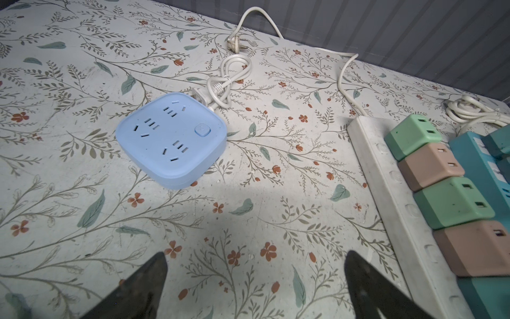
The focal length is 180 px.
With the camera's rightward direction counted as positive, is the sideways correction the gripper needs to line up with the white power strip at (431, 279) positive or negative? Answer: positive
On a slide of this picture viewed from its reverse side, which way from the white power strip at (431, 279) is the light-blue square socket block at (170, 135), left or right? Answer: right
